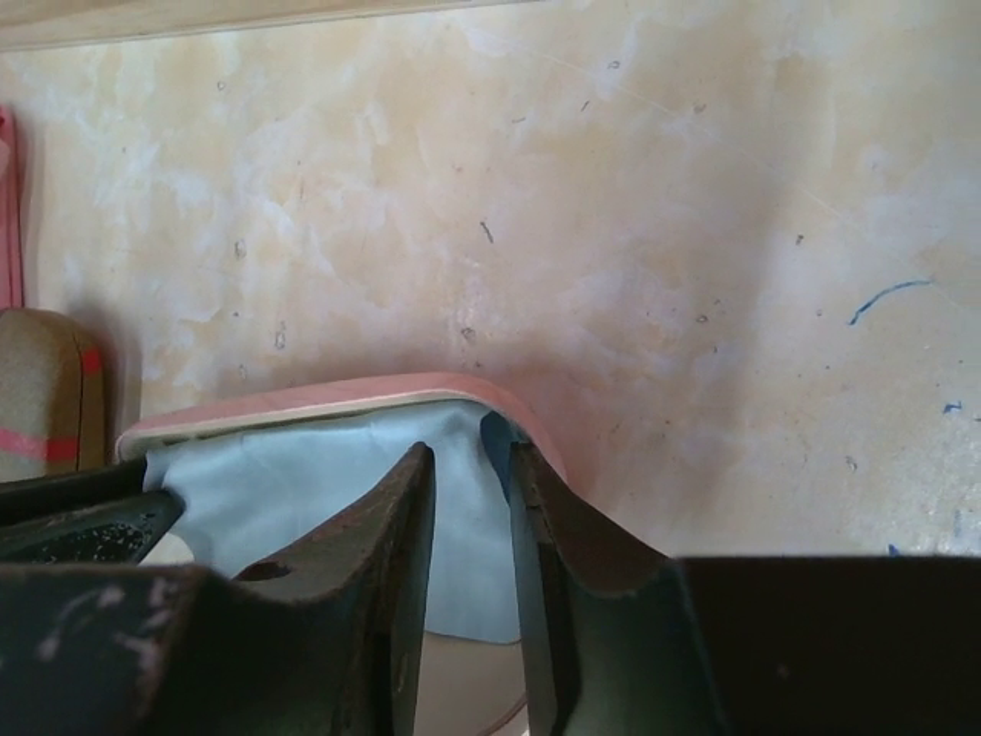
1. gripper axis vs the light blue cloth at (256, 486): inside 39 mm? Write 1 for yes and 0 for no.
0
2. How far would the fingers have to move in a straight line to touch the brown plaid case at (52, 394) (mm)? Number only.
199
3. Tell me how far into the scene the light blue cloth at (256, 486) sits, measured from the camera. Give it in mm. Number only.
197
